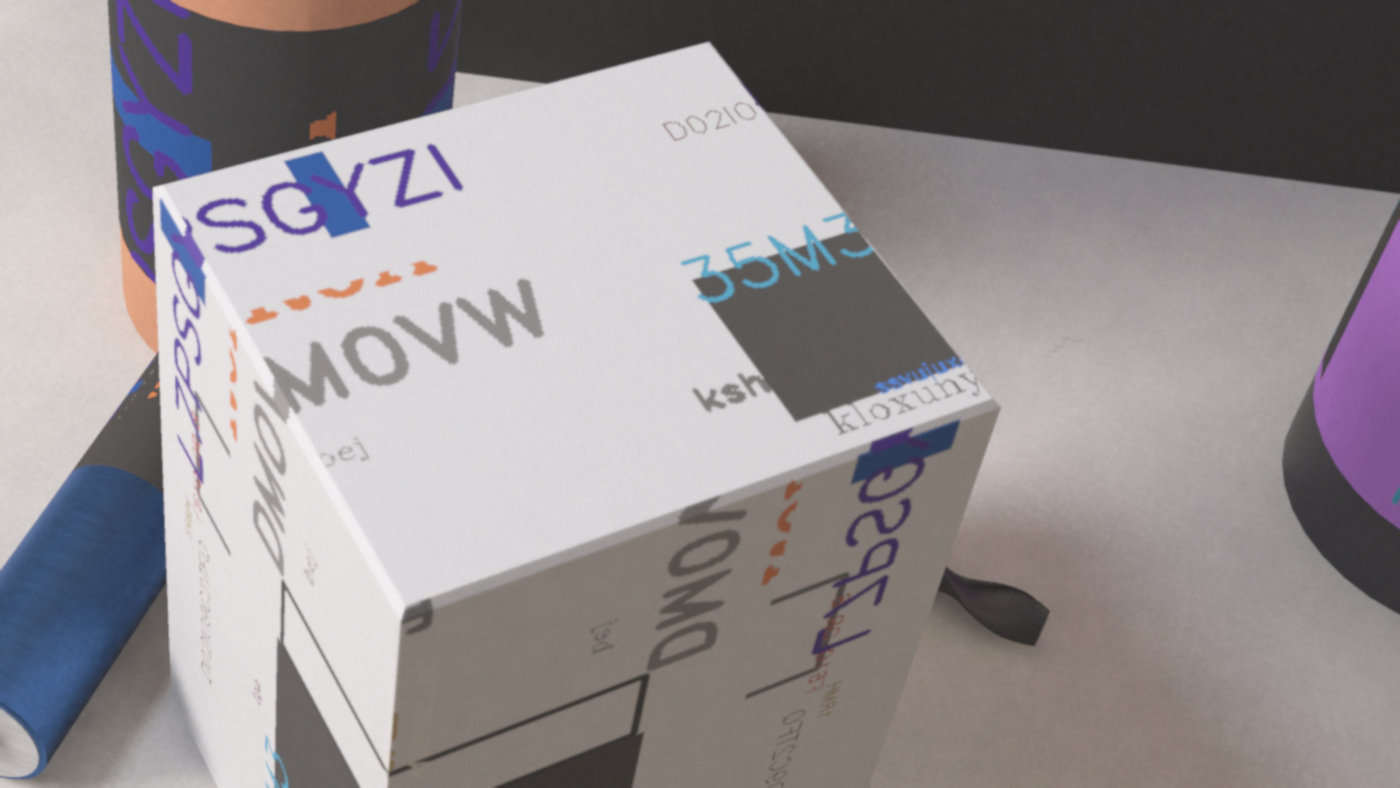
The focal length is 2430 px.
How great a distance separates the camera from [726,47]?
1.298 feet

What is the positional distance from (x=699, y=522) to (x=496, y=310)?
0.031 metres

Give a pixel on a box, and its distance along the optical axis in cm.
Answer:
(549, 451), 23.0 cm

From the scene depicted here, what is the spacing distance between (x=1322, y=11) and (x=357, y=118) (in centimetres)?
16.3

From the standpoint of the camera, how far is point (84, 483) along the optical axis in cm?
31.2

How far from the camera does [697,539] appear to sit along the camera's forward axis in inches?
9.10

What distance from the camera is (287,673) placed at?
25.6 centimetres

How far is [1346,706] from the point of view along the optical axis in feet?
1.112

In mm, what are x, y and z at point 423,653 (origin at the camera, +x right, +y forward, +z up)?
(-25, 221, -24)

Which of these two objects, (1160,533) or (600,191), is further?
(1160,533)

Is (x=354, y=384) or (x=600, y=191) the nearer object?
(x=354, y=384)

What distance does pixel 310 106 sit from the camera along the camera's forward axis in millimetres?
309

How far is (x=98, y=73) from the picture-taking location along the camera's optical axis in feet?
1.278

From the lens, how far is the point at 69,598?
0.983 ft

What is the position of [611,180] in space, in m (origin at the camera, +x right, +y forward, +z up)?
(-0.009, 0.256, 0.022)

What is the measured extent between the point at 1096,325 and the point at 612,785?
152mm

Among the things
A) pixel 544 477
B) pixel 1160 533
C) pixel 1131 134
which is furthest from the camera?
pixel 1131 134

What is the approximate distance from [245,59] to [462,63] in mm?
100
